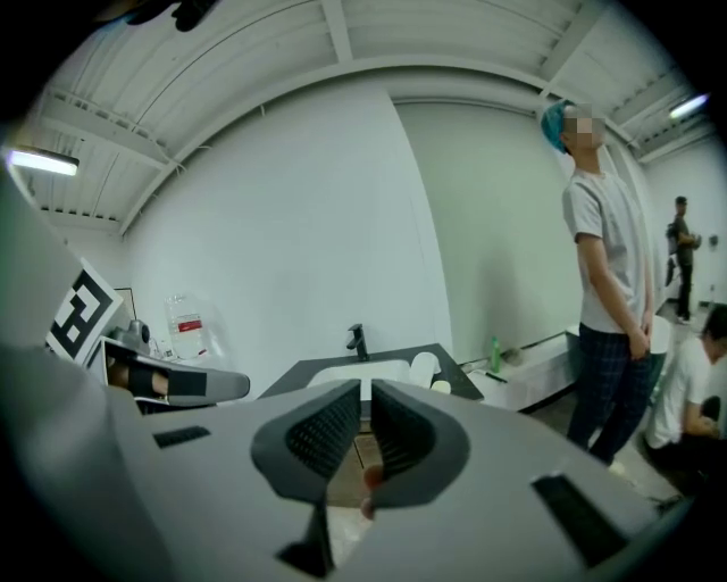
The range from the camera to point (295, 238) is 0.881 m.
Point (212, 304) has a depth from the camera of 0.974 m.
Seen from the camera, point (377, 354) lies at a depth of 0.852 m.
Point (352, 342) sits 0.774 m from the camera.
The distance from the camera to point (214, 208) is 0.943 m.
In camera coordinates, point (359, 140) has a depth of 0.814 m.
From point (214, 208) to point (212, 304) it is 0.698 m.
